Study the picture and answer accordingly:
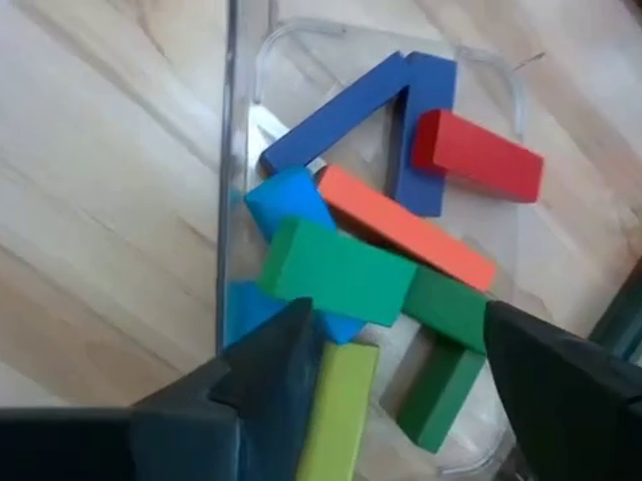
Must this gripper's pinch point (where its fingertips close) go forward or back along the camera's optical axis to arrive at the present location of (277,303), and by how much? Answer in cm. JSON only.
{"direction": "forward", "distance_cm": 7.7}

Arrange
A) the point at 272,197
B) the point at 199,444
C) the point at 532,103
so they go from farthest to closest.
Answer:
1. the point at 532,103
2. the point at 272,197
3. the point at 199,444

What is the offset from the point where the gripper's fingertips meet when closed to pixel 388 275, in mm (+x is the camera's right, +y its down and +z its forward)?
(7, -5, 69)

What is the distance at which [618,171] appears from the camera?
0.248 m

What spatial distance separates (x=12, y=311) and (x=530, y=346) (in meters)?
0.192

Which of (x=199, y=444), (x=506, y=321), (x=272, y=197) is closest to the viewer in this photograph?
(x=199, y=444)

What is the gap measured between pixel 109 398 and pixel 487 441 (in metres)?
0.190

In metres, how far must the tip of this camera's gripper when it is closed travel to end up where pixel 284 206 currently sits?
0.073

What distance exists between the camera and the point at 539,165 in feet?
0.700

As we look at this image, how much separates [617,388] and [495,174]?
0.514 ft

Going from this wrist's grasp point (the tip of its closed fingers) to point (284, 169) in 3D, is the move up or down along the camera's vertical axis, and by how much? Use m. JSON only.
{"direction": "up", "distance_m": 0.048}

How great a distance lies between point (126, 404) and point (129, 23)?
0.161m

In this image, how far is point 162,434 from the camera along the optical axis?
0.042 meters

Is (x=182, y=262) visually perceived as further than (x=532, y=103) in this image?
No

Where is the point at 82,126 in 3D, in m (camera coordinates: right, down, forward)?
(-0.097, -0.047, 0.187)

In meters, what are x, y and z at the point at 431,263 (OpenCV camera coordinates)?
(0.049, 0.010, 0.189)

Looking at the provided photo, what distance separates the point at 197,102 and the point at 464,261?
13.7 cm

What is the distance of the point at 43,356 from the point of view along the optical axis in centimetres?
18.6

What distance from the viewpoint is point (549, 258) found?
23.9cm

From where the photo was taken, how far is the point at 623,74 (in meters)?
0.246

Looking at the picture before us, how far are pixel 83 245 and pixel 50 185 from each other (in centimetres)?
2.7

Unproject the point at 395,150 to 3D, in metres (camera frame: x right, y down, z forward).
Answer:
(0.035, -0.043, 0.204)

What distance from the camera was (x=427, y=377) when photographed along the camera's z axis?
21.2 centimetres

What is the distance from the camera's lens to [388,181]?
0.211m

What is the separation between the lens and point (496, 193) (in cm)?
21.3

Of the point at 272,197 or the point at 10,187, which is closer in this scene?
the point at 272,197

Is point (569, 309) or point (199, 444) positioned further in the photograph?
point (569, 309)
